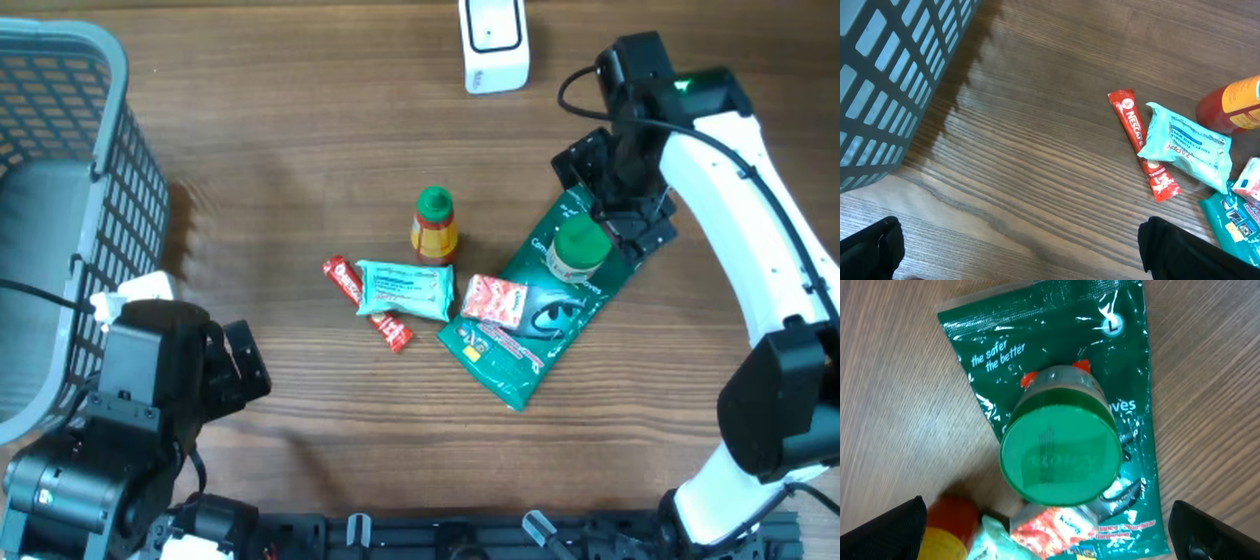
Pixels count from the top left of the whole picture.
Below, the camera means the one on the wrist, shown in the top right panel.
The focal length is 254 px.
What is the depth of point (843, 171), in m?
0.192
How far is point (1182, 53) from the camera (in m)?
0.359
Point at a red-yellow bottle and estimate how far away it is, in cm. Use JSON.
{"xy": [1242, 105], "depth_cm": 27.6}
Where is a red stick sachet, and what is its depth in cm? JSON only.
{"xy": [1141, 140], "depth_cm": 32.0}
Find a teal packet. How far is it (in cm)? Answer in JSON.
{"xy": [1187, 144], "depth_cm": 30.4}
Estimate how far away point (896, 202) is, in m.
0.307
